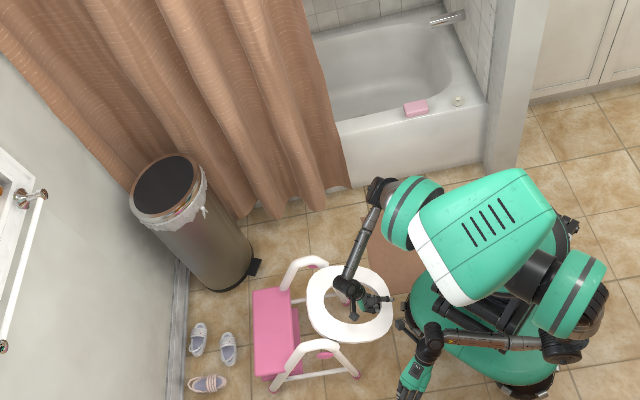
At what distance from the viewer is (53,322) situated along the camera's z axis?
4.581 feet

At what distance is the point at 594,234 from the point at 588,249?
8.0 centimetres

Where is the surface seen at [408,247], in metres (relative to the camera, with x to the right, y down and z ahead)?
(0.226, 0.121, 1.245)

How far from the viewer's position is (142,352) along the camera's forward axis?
1.84 m

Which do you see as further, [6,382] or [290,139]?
[290,139]

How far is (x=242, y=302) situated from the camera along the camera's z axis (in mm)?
2226

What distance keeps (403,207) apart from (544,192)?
4.342ft

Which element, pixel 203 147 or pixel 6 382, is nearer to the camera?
pixel 6 382

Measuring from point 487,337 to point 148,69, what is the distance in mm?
1296

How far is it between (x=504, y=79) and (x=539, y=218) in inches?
42.94

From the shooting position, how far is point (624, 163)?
2224 millimetres

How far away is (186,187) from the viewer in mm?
1780

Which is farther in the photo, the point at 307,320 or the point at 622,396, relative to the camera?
the point at 307,320

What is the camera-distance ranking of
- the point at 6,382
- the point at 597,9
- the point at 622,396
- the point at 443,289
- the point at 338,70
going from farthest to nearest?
the point at 338,70 → the point at 597,9 → the point at 622,396 → the point at 6,382 → the point at 443,289

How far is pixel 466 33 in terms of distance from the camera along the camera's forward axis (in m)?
2.16

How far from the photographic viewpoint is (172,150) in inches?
78.45

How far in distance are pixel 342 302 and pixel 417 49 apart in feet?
4.43

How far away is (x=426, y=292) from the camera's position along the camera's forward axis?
5.927 feet

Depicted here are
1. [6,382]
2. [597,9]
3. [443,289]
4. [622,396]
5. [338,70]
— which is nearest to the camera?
[443,289]

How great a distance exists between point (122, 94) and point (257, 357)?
1072 millimetres

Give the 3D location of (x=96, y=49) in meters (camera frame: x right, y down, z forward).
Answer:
(-0.726, -0.489, 1.587)

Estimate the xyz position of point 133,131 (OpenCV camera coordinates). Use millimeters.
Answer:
(-741, -272, 1940)

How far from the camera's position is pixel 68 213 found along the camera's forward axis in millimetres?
1567
